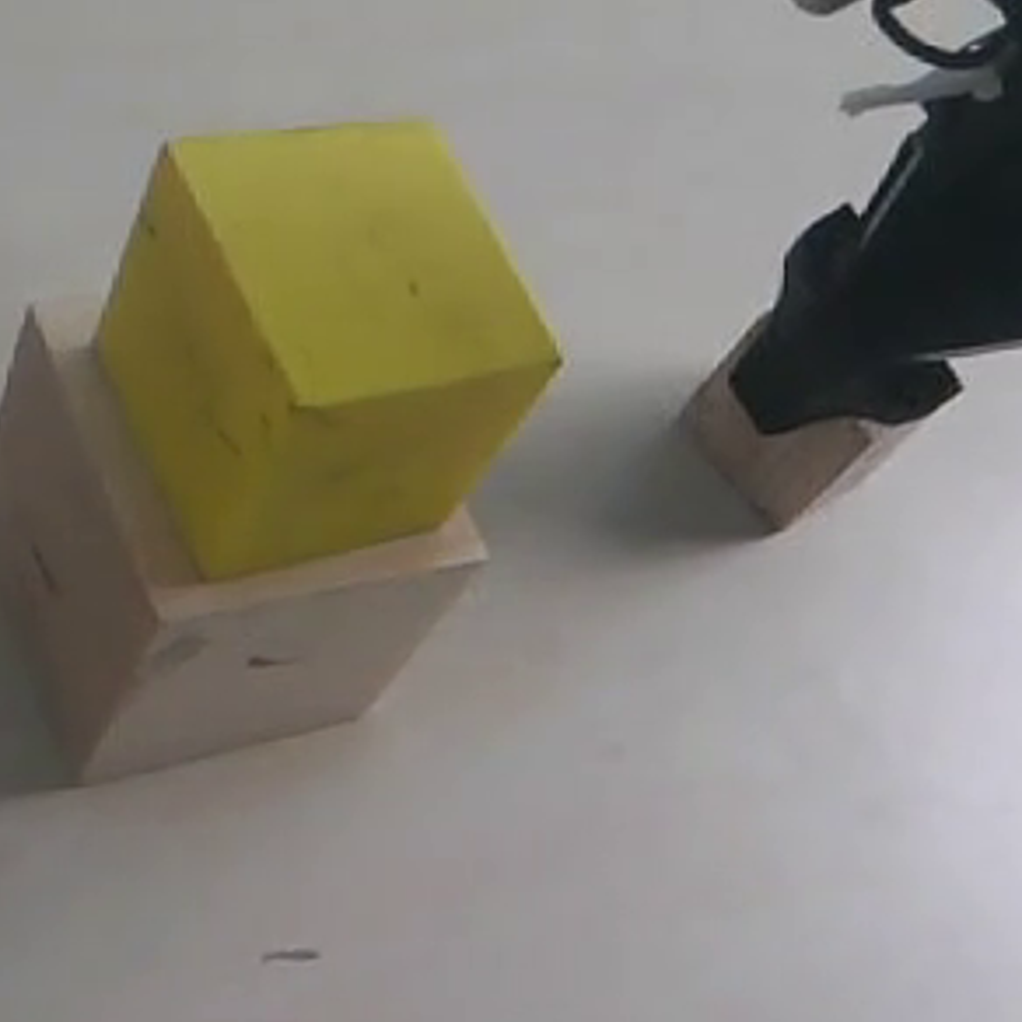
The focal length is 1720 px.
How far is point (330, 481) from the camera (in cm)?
32.3
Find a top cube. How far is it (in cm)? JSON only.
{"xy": [323, 348], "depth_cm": 30.0}
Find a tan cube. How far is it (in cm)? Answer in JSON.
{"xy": [169, 670], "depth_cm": 36.1}
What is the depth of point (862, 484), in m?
0.55
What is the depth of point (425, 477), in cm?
34.0
